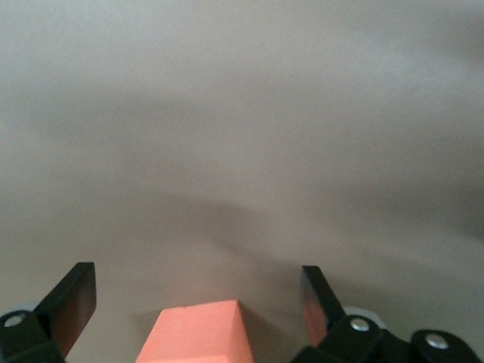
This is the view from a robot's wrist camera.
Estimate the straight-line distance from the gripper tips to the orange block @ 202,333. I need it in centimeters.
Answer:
The fingertips are 9.3 cm from the orange block @ 202,333.
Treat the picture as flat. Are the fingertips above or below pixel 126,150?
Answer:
In the picture, the fingertips are below pixel 126,150.
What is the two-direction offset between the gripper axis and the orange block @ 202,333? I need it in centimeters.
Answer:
In gripper coordinates, pointing the fingers straight at the orange block @ 202,333 calls for a shift of 0.2 cm left and 6.7 cm down.
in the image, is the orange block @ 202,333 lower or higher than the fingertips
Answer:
The orange block @ 202,333 is lower in the image.
